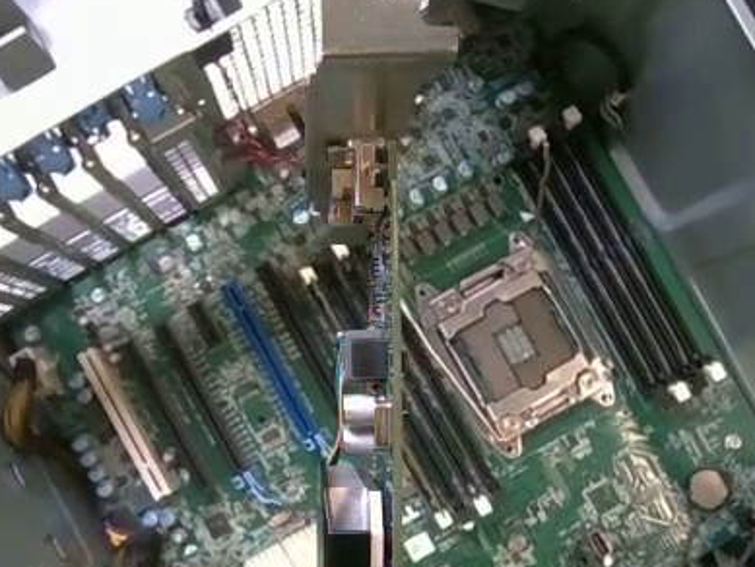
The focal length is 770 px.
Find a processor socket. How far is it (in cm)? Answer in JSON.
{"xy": [505, 340], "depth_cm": 39.7}
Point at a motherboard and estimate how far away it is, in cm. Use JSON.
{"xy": [587, 451], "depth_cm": 39.7}
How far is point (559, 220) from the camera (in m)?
0.396
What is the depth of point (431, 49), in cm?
13.7
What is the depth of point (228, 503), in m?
0.404
